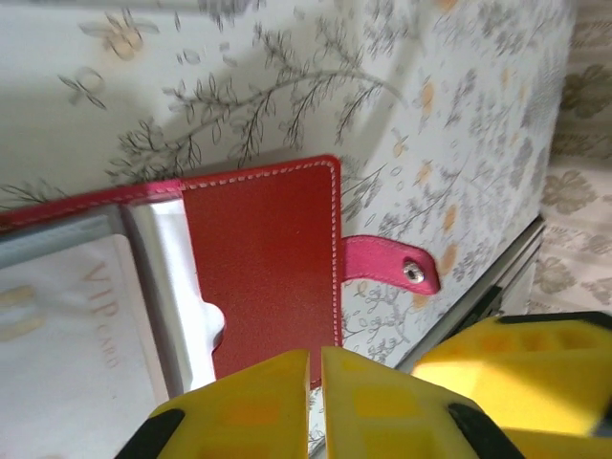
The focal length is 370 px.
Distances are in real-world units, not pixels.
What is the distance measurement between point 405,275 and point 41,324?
0.12 meters

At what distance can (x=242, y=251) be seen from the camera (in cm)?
12.7

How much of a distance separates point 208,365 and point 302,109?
0.11 meters

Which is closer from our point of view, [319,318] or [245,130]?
[245,130]

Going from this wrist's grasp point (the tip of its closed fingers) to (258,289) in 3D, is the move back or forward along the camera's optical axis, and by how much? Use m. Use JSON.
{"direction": "forward", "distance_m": 0.042}

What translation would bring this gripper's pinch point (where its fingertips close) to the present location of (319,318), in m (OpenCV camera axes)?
(0.003, 0.003, 0.064)

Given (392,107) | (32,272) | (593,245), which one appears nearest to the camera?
(32,272)

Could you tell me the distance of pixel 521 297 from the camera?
22.47 inches

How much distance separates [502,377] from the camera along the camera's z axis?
0.12 m

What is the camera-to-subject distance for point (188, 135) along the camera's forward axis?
0.12 metres

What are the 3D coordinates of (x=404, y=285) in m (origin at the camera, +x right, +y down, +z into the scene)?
(0.039, 0.023, 0.154)

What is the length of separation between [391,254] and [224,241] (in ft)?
0.23

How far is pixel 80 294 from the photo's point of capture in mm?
95

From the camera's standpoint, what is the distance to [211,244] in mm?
121

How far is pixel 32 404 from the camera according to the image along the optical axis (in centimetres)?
9.2

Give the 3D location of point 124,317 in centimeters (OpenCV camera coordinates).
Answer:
(-5.3, 2.5, 10.5)

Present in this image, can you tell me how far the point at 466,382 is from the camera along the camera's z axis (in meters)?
0.12

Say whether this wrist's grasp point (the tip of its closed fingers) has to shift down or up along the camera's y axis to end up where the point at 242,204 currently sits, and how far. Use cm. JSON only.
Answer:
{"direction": "up", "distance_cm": 4.3}

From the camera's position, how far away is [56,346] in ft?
0.31

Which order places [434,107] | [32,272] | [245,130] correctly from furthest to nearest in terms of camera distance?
[434,107] → [245,130] → [32,272]

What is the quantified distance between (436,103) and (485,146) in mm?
107

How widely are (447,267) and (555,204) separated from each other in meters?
0.37

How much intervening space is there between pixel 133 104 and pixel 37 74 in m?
0.02

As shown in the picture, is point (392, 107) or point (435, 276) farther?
point (392, 107)

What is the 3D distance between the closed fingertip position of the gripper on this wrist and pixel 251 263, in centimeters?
4.9

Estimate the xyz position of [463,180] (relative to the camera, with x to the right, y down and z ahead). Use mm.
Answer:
(123, -40, 296)

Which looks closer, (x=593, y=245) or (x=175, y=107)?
(x=175, y=107)
